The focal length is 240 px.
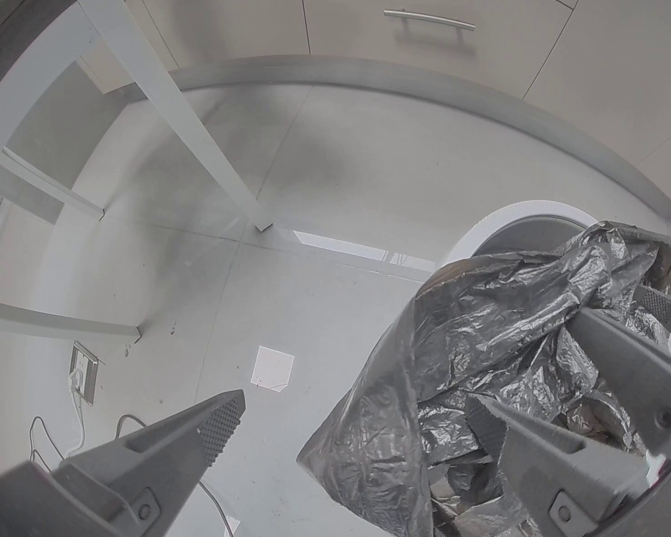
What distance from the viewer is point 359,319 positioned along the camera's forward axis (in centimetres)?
35.5

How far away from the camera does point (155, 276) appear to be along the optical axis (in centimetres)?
40.2

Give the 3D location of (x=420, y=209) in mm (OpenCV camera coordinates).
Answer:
(152, -107, 402)

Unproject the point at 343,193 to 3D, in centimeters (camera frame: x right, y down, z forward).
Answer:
(1.5, -13.7, 42.1)

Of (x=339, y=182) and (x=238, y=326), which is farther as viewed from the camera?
(x=339, y=182)

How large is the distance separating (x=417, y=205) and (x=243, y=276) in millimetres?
328

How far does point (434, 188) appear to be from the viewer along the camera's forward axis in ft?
1.357

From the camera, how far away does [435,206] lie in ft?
1.320

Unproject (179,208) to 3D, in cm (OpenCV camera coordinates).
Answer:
(-32.9, -12.8, 44.3)

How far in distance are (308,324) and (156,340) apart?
0.295 metres

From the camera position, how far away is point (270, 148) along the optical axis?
1.536 ft

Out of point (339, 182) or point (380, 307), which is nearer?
point (380, 307)

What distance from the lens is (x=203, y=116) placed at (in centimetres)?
53.0

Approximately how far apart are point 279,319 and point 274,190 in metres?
0.240

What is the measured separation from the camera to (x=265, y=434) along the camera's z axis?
31.1 cm

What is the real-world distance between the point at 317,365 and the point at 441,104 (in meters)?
0.643

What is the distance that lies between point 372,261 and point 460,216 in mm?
188

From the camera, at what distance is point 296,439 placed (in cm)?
30.7

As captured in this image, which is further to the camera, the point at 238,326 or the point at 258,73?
the point at 258,73

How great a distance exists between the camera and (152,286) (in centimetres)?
39.7

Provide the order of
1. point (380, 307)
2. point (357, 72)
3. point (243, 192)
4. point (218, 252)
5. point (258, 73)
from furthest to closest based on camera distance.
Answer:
point (258, 73)
point (357, 72)
point (218, 252)
point (380, 307)
point (243, 192)

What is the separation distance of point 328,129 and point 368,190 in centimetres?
18.5

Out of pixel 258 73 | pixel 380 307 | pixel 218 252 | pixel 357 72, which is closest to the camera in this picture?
pixel 380 307
